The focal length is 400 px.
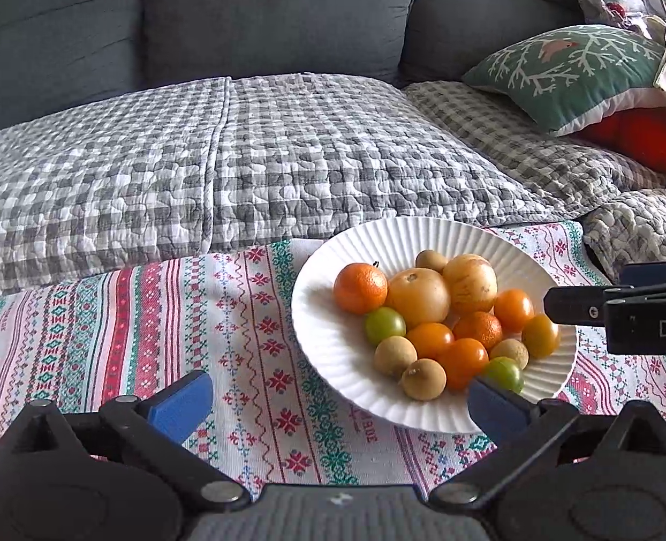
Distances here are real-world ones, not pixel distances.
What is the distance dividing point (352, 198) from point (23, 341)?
0.35 metres

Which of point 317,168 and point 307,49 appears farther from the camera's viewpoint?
point 307,49

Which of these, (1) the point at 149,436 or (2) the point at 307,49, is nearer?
(1) the point at 149,436

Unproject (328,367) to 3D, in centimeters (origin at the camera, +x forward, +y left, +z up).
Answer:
(23.9, 0.3, -5.9)

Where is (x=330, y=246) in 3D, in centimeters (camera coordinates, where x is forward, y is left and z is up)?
(32.6, 0.2, 1.9)

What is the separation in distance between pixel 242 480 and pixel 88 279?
246mm

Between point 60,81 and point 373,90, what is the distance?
2.184ft

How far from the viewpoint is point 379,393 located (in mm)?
232

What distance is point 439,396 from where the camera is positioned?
0.24 metres

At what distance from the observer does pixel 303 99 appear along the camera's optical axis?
619mm

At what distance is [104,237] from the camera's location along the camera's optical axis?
33.2cm

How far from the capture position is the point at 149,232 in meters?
0.34

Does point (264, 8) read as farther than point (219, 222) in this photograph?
Yes

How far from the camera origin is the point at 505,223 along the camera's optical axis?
388 millimetres

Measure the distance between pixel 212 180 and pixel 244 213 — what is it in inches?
1.84

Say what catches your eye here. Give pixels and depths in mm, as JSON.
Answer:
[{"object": "green cushion", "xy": [567, 68], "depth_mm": 456}, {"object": "grey sofa", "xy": [272, 4], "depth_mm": 665}, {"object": "white ribbed plate", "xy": [353, 373], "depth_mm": 244}, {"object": "mandarin", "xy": [361, 287], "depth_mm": 277}, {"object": "patterned cloth", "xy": [112, 336], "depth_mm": 289}]

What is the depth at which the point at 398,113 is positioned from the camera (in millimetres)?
578

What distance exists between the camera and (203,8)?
2.154 ft
